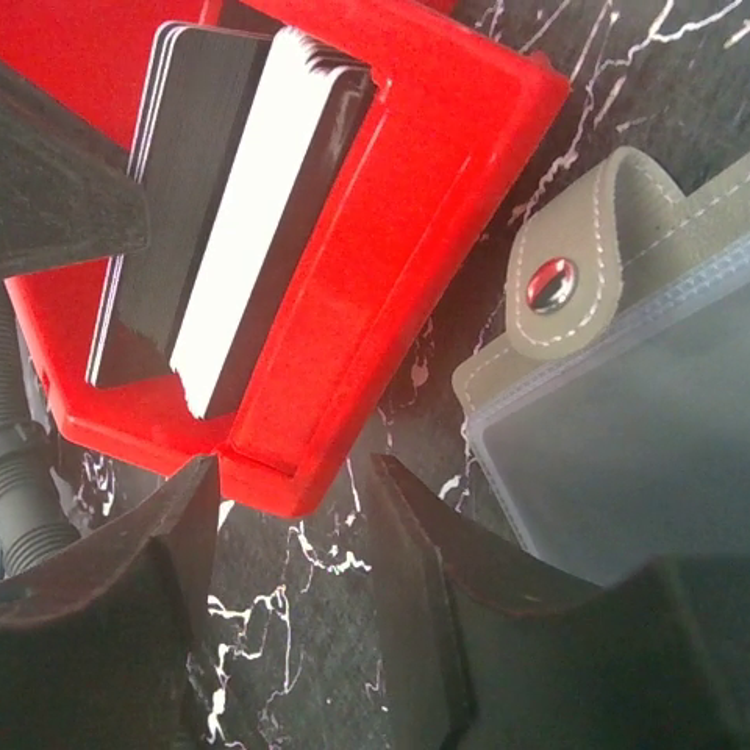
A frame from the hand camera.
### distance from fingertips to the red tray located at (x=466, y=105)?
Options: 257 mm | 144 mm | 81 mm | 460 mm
81 mm

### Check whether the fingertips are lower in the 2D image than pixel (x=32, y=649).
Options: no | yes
no

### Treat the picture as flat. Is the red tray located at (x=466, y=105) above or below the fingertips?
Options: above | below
above

